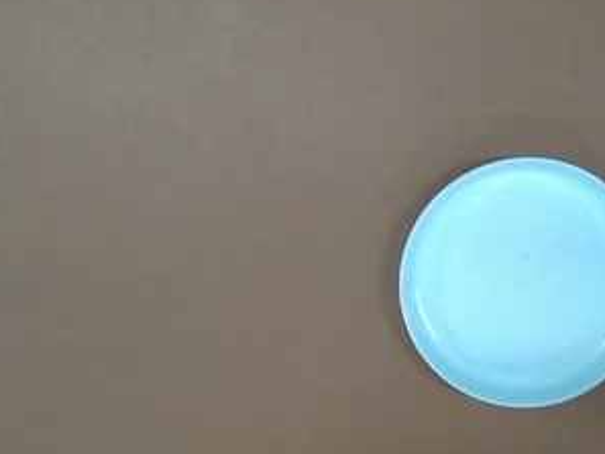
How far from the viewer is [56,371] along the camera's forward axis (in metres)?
0.651

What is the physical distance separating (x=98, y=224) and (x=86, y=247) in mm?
20

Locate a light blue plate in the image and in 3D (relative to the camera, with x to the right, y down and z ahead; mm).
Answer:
(528,284), at (169, 42, 572)

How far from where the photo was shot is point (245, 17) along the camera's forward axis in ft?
1.967

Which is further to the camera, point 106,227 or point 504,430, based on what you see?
point 106,227

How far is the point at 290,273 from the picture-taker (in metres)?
0.611

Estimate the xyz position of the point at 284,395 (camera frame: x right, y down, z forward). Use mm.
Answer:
(-14, 133, 620)

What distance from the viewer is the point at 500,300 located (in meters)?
0.577

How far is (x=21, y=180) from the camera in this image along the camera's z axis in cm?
64.0

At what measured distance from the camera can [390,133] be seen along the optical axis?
58.8 cm

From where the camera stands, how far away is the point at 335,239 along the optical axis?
23.71 inches

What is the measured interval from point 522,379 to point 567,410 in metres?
0.047

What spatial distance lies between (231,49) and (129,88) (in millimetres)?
82

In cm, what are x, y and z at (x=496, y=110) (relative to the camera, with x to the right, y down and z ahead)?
(14.2, -8.5, 57.3)

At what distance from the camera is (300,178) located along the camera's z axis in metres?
0.603

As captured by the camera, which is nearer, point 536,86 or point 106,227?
point 536,86

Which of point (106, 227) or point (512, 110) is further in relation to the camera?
point (106, 227)

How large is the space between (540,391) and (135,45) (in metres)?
0.395
